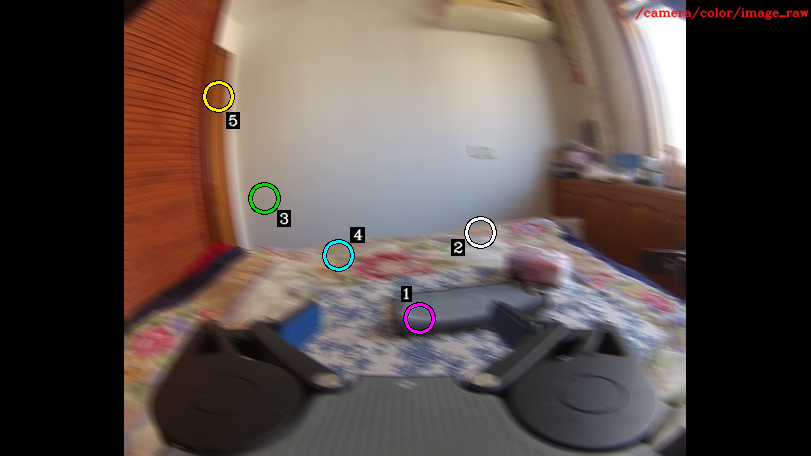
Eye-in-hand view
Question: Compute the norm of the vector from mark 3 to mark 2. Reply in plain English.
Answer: The distance from mark 3 to mark 2 is 158.2 centimetres.

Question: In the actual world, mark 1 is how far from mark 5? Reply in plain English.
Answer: In the real scene, mark 1 and mark 5 are separated by 213.9 centimetres, point to point.

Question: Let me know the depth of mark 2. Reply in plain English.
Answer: In this image, the depth of mark 2 is roughly 110.9 centimetres.

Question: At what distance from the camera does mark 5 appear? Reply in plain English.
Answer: Judging by eye, mark 5 is 136.2 centimetres from the camera.

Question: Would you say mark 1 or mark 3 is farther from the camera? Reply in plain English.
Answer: For mark 1 versus mark 3, the deeper object is mark 3.

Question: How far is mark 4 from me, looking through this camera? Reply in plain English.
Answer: Mark 4 appears at a camera distance of 101.4 centimetres.

